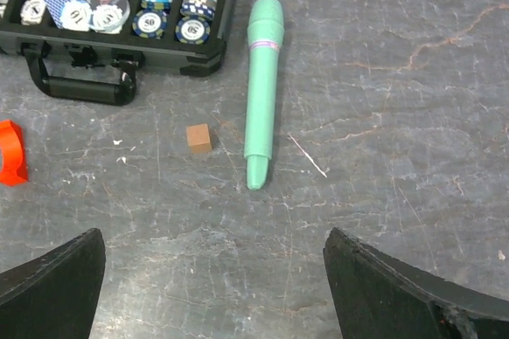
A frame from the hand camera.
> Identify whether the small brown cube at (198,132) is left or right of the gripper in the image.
left
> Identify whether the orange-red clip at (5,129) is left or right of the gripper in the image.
left
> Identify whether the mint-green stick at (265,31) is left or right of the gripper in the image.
right
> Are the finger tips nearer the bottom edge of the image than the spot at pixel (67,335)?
no
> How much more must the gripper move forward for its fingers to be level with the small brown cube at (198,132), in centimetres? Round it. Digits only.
25
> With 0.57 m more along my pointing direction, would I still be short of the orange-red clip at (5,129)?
no
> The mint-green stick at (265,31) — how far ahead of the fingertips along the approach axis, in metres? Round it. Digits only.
0.35
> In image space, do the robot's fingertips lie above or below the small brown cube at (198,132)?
below
